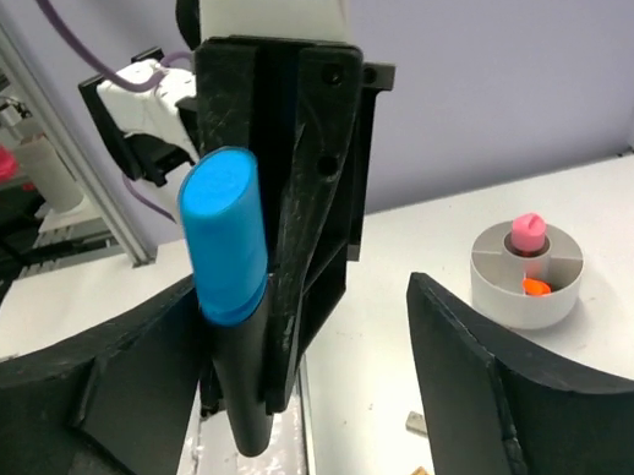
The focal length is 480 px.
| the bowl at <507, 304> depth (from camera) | 641 millimeters |
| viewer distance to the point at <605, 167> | 888 millimeters |
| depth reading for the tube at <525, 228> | 618 millimeters |
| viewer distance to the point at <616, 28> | 787 millimeters |
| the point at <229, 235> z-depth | 104 millimeters |
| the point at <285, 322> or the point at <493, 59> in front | The point at <285, 322> |
